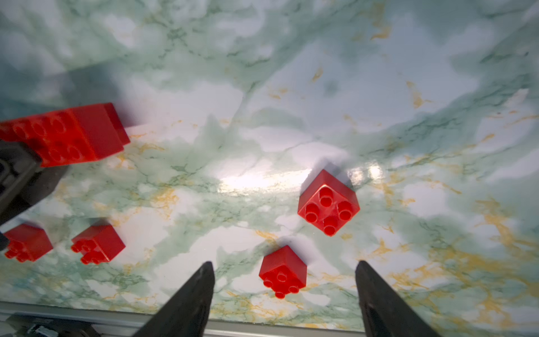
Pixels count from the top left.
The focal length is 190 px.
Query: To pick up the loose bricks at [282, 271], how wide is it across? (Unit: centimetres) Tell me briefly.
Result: Approximately 3.7 centimeters.
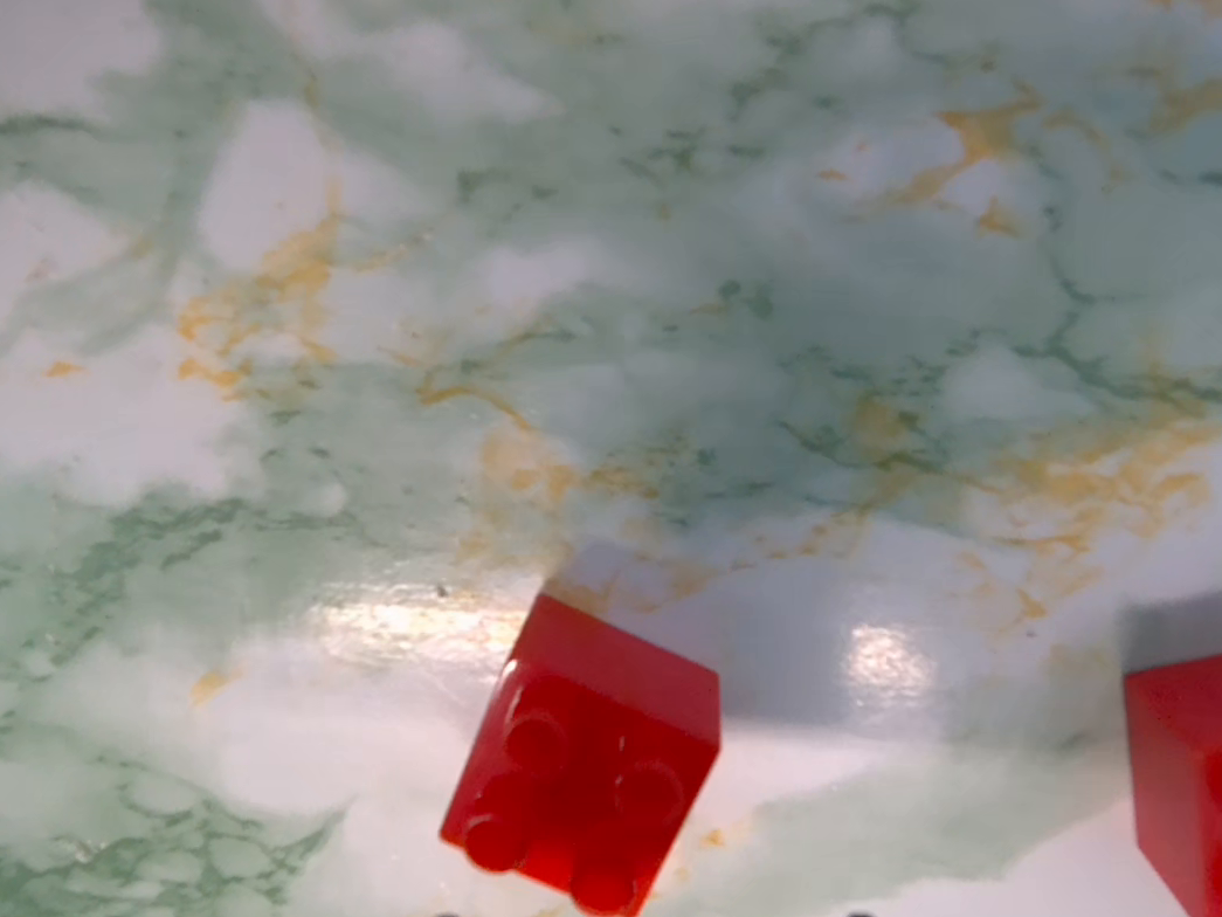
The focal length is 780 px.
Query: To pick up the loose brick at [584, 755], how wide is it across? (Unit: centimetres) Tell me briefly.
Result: Approximately 3.0 centimeters.
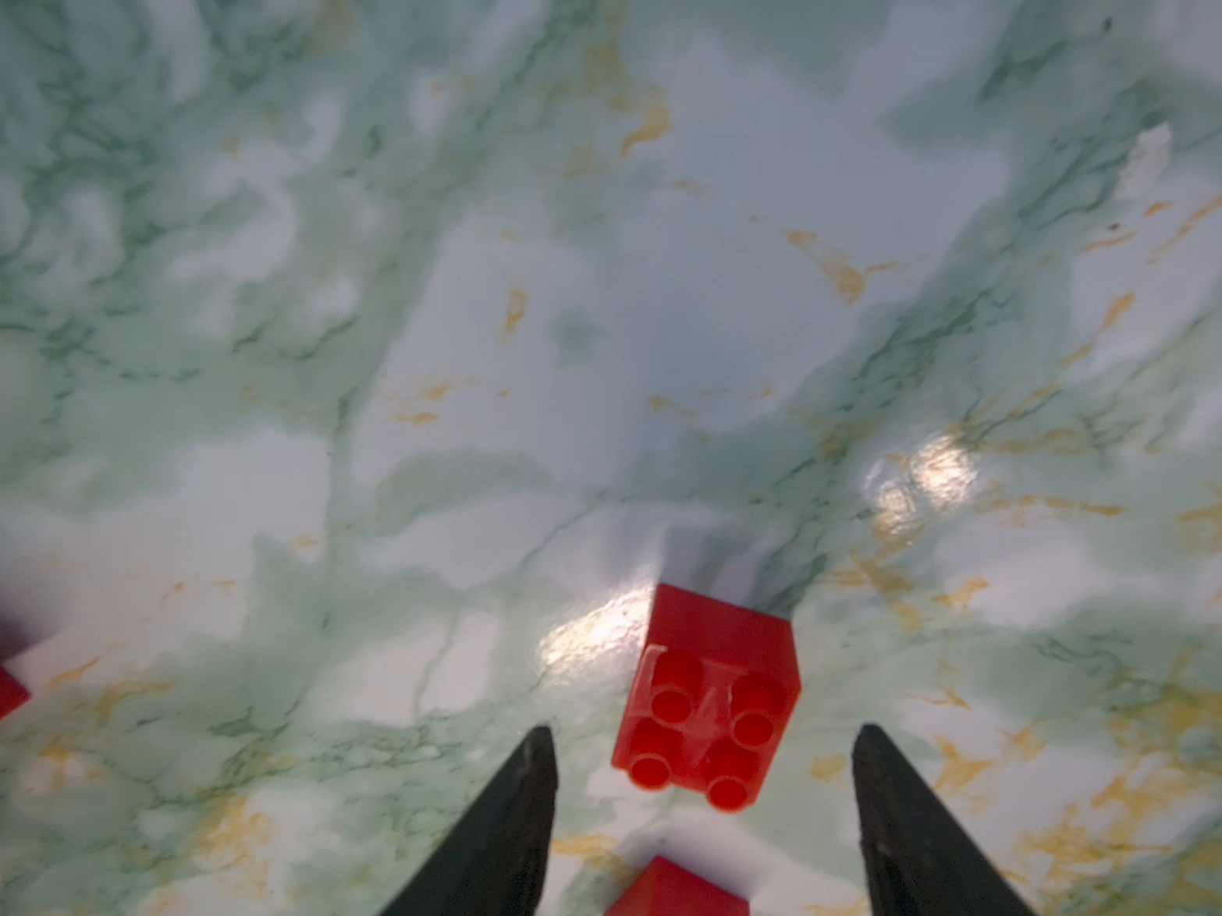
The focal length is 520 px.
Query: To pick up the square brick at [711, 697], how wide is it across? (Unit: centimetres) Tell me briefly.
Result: Approximately 3.0 centimeters.
